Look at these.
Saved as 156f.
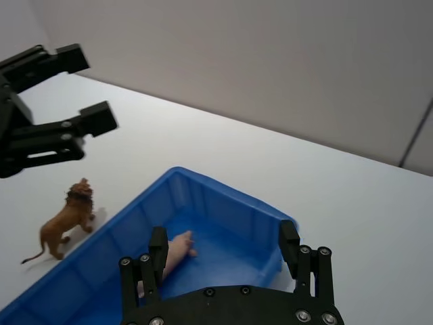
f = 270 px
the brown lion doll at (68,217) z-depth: 344mm
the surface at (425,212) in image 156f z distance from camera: 366mm
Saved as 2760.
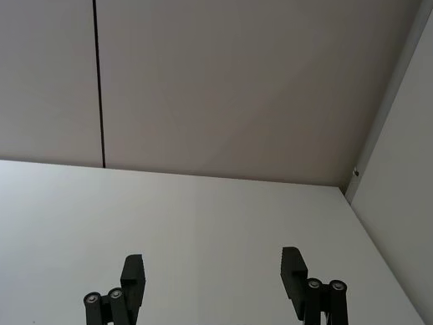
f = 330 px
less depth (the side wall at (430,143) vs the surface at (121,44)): The side wall at (430,143)
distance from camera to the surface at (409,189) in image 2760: 431mm
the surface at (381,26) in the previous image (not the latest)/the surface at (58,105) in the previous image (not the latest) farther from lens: The surface at (58,105) in the previous image (not the latest)
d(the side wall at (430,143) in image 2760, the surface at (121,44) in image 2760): 426mm
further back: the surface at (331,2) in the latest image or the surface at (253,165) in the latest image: The surface at (253,165) in the latest image
